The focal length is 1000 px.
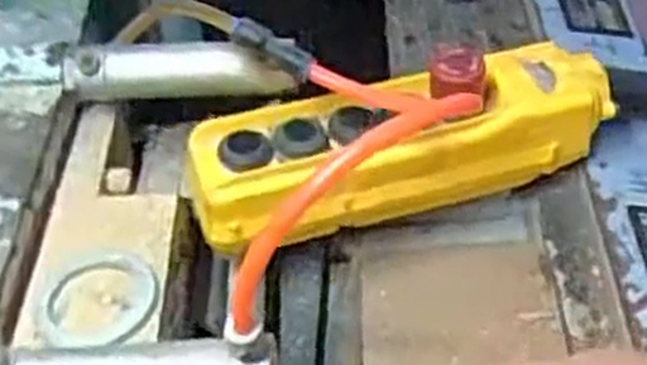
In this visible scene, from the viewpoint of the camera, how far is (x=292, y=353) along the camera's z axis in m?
0.55

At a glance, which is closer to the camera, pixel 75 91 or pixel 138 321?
pixel 138 321

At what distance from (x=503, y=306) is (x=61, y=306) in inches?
9.28

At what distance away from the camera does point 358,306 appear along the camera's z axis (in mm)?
575

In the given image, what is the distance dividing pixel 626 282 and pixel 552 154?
0.271 feet

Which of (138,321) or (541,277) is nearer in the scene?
(138,321)

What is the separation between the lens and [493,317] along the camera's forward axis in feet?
1.81

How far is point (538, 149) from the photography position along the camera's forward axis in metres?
0.55

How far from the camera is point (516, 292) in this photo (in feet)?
1.83

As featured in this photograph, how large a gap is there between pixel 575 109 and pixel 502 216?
89 mm

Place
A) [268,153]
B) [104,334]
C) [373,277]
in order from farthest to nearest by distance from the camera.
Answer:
[373,277], [268,153], [104,334]

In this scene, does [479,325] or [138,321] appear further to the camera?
[479,325]

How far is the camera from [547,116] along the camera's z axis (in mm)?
536

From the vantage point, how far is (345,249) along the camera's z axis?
601 millimetres

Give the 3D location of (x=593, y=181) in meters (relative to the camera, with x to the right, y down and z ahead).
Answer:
(0.154, -0.001, 0.567)

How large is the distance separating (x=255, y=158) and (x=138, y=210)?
67mm

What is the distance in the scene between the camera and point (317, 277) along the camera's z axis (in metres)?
0.57

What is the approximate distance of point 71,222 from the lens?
515 millimetres

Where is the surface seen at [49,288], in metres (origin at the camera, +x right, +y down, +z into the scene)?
(-0.130, 0.050, 0.488)

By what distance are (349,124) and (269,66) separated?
0.06 metres

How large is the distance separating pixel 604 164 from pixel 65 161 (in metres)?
0.30

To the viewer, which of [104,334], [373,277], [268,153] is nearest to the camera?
[104,334]

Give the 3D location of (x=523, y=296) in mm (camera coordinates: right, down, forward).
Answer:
(112, 63, 556)
